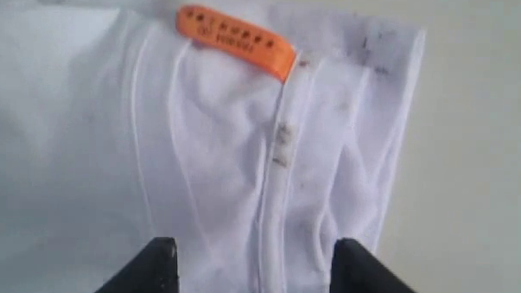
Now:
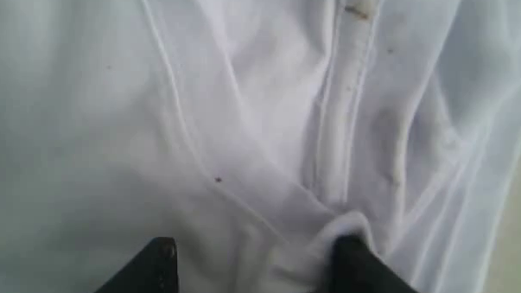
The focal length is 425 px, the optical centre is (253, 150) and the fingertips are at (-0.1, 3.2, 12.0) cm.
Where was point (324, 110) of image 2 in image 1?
[261, 228]
